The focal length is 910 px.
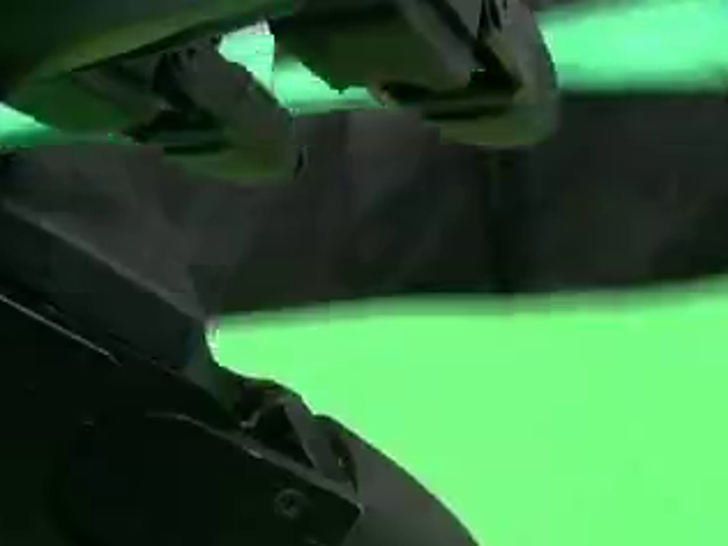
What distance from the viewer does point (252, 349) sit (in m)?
0.572

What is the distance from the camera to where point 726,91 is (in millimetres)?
793

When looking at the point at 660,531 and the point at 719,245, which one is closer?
the point at 660,531

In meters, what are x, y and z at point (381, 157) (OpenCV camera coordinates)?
(0.017, -0.111, 0.868)

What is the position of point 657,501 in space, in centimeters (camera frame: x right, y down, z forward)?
(11.6, 9.1, 36.2)

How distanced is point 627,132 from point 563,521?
54.0cm

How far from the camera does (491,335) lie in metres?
0.520

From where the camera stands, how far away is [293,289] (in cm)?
94.4

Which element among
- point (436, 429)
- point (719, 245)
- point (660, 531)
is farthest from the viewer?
point (719, 245)

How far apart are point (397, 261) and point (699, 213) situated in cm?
29.2

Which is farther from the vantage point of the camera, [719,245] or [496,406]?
[719,245]

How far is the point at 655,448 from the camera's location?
39.6 centimetres

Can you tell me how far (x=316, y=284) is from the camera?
93.7 cm

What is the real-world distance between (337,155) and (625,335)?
442 mm

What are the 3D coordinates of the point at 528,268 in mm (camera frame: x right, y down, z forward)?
(163, -5, 899)

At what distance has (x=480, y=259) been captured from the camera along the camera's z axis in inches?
35.47

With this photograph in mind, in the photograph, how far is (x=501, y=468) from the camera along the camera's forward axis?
0.403 metres

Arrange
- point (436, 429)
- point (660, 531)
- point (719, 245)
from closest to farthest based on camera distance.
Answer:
point (660, 531)
point (436, 429)
point (719, 245)

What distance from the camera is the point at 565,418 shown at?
43.0 centimetres

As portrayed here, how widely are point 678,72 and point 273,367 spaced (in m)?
0.476

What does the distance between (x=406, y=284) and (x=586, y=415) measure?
500 mm

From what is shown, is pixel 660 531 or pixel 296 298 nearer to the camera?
pixel 660 531

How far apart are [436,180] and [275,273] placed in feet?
0.645
